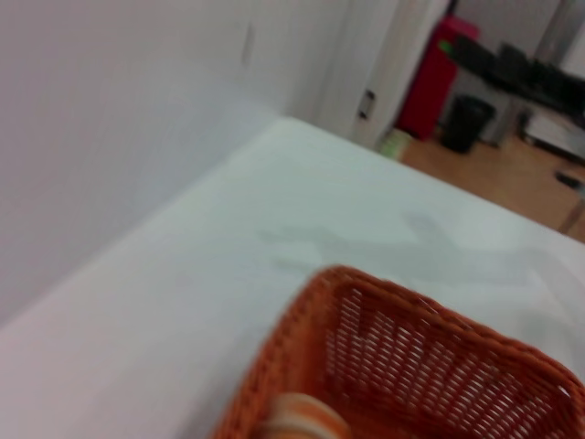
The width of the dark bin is 0.18 m.
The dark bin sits 2.68 m from the camera.
